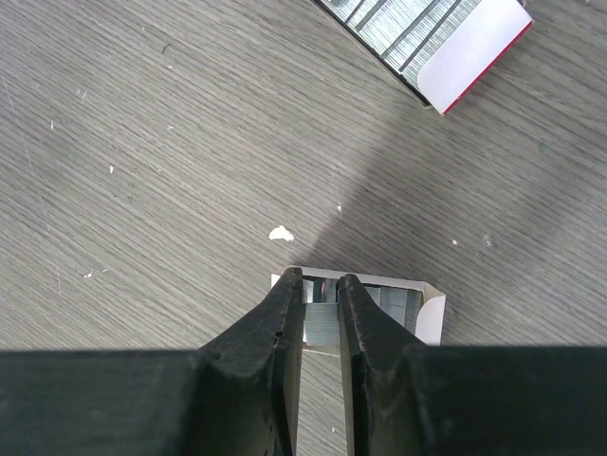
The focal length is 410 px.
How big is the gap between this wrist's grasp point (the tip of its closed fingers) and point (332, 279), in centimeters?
0.9

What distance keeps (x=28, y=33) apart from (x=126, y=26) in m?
0.050

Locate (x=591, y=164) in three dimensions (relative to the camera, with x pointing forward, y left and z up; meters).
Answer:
(0.127, -0.094, 0.021)

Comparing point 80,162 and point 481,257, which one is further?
point 80,162

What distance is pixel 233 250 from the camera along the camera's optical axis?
0.177 meters

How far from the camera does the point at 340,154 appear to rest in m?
0.152

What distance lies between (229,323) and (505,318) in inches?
4.56

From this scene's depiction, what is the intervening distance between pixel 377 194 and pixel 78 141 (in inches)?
5.31

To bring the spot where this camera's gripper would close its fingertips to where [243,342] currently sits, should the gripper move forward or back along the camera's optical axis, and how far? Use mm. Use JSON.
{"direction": "back", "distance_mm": 66}

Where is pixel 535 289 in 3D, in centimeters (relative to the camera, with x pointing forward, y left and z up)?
(14.2, -8.4, -2.2)

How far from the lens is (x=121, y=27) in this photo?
0.553ft

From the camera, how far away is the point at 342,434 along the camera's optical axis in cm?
18.2

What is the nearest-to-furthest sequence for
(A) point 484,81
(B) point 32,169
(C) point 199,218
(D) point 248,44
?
(A) point 484,81
(D) point 248,44
(C) point 199,218
(B) point 32,169

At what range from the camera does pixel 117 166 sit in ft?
0.607

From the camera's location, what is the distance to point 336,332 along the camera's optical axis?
154 mm

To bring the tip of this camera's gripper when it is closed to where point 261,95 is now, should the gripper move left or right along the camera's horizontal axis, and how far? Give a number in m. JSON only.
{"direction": "left", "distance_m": 0.022}

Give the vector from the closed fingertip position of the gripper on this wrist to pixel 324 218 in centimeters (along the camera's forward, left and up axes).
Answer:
(1.2, -0.2, 2.3)

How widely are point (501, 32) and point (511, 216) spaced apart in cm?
5.9

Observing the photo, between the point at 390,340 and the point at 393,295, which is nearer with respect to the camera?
the point at 390,340

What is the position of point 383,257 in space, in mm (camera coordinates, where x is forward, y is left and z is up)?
(157, -31, -12)

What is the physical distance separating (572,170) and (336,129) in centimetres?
8.1

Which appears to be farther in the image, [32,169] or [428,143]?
[32,169]

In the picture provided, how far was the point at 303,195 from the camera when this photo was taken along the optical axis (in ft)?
0.528

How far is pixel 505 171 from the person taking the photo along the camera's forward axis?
0.446 ft

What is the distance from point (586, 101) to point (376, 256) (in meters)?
0.087

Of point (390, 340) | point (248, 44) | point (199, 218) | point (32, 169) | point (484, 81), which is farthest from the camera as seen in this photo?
point (32, 169)

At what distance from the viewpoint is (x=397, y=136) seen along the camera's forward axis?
0.474ft
